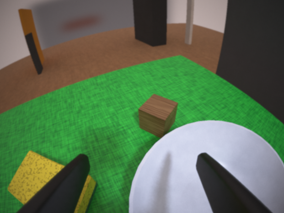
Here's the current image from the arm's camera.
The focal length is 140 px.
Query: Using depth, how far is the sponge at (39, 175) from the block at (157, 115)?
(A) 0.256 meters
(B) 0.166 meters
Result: B
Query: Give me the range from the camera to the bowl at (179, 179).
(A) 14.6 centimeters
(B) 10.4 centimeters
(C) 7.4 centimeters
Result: A
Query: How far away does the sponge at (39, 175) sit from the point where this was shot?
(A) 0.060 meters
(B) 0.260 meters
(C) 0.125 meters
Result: C
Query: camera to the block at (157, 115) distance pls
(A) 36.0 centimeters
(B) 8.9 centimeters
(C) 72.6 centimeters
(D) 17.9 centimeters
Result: D
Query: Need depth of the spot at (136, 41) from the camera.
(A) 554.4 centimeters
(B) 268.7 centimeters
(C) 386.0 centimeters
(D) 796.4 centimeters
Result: B
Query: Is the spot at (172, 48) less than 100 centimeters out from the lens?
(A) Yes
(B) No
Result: B
